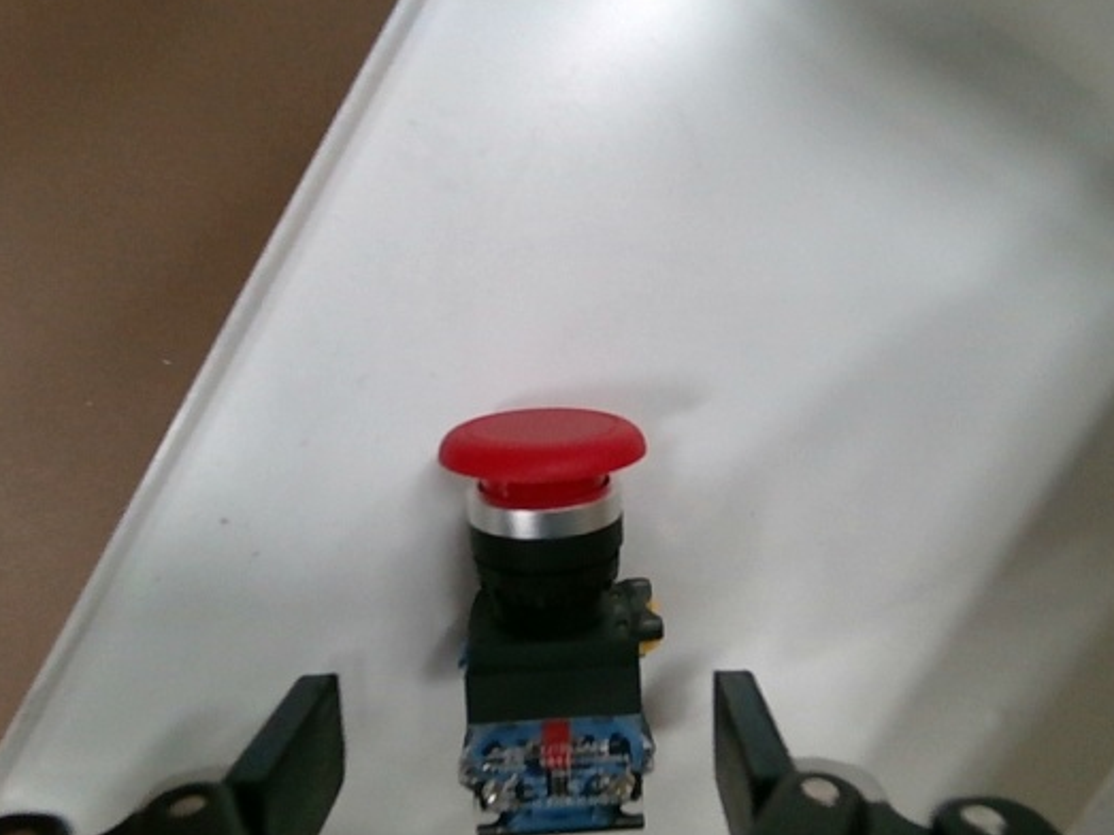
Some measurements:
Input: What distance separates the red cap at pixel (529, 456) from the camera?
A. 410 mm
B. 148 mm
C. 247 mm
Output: B. 148 mm
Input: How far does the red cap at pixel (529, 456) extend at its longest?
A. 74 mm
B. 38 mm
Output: B. 38 mm
